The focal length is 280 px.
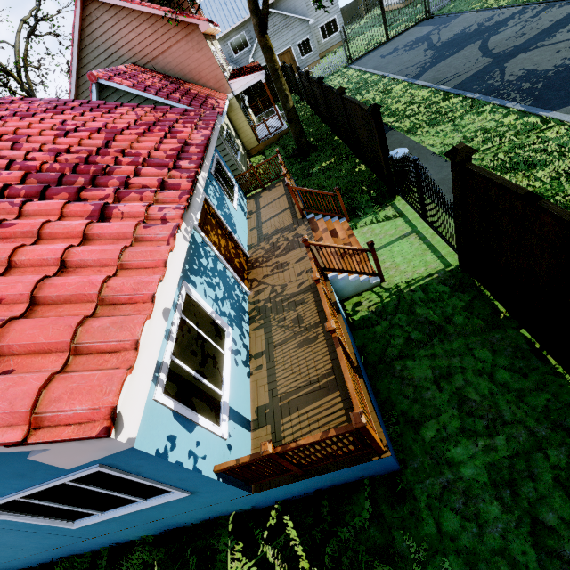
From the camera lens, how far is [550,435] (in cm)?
366

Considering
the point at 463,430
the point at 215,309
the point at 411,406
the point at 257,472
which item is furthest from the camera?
the point at 215,309

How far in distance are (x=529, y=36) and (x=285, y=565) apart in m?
19.7

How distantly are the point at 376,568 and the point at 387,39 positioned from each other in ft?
103

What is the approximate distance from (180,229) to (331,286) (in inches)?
136

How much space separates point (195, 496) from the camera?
3793 millimetres

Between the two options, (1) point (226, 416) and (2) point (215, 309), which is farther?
(2) point (215, 309)

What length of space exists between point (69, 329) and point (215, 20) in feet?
128

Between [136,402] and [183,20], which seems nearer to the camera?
[136,402]

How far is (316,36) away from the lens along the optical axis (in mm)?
29906

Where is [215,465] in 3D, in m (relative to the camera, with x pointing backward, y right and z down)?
(-3.50, -0.85, 2.21)

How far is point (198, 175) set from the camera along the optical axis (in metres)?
5.39

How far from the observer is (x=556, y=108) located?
27.2 ft

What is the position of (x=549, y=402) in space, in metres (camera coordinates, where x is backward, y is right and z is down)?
(-3.90, 3.61, 1.60)

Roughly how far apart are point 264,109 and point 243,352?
23.6 m

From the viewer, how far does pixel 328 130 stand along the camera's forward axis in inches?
582

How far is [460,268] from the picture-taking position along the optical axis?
234 inches

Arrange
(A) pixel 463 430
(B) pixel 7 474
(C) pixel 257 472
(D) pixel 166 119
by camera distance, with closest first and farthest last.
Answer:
(B) pixel 7 474
(C) pixel 257 472
(A) pixel 463 430
(D) pixel 166 119

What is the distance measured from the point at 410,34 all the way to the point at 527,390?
2783 centimetres

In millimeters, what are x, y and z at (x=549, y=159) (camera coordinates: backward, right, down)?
(-6945, 6435, -3049)

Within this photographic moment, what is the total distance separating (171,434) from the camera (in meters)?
3.11

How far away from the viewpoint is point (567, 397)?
3852 mm

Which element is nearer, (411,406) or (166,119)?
(411,406)
